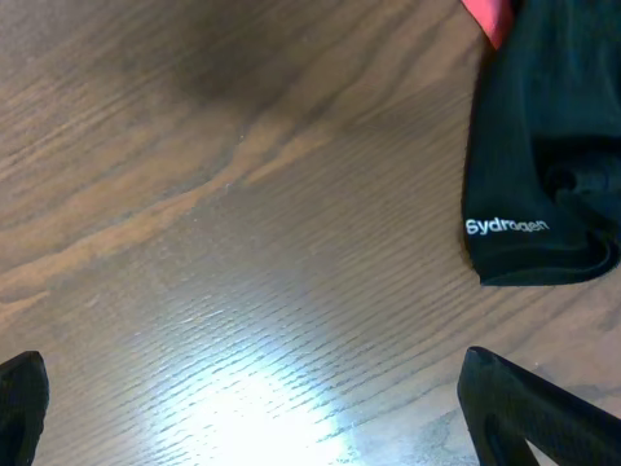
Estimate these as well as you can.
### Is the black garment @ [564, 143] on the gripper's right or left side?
right

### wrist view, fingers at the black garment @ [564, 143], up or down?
up

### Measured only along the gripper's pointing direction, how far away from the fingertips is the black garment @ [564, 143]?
168 millimeters

